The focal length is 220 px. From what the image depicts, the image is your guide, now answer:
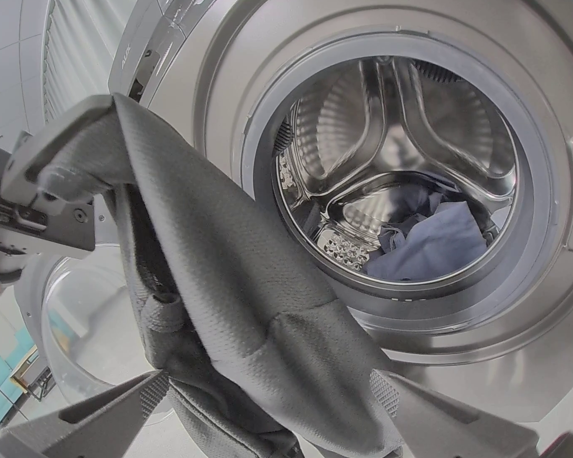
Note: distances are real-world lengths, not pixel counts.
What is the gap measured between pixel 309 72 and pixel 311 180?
0.410 m

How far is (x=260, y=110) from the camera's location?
19.5 cm

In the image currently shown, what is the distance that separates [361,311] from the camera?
11.26 inches

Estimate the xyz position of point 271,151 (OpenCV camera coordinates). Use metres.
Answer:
(-0.017, -0.093, 0.256)

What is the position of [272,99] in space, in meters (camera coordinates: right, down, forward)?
(-0.011, -0.117, 0.184)

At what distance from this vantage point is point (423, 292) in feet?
0.922

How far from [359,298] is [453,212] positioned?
22.8 cm

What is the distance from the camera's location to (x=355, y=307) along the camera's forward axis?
0.965 feet

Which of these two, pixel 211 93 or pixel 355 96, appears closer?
pixel 211 93

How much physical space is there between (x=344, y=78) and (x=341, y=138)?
0.125 m

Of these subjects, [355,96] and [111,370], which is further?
[355,96]

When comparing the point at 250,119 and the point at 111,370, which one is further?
the point at 111,370

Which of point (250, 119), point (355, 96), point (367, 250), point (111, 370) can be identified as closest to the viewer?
point (250, 119)

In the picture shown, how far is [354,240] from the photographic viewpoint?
0.555 meters

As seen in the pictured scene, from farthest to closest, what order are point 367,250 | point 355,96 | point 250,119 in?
point 367,250 > point 355,96 > point 250,119

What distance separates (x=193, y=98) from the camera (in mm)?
214

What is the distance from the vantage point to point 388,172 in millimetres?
436

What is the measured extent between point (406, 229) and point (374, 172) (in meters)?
0.137

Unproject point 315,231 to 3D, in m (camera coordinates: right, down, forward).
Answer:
(0.074, 0.006, 0.550)

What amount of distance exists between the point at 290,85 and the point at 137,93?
241mm

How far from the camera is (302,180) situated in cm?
57.2

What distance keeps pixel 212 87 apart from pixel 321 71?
0.402ft

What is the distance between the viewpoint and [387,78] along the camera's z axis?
34.3cm
